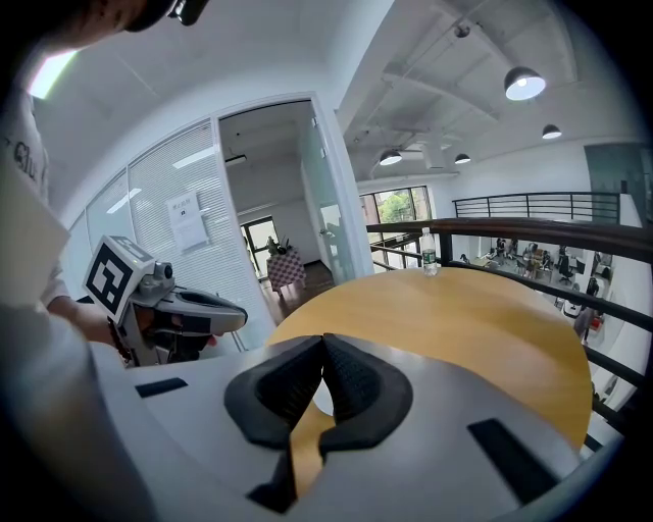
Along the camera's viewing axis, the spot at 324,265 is 158.0 inches out.
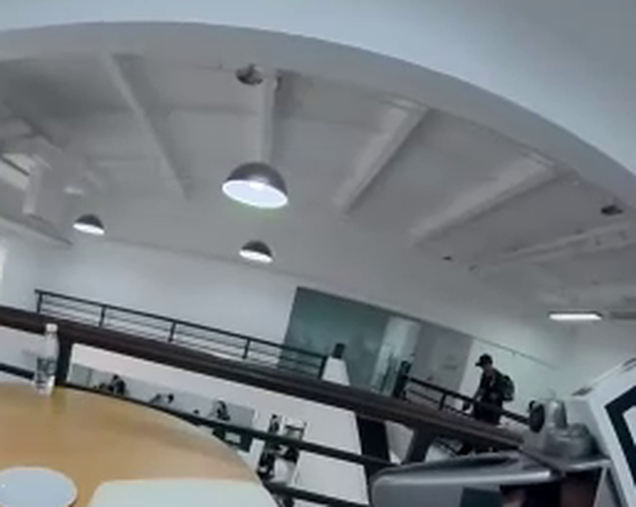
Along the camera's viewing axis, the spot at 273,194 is 119.6 inches out.
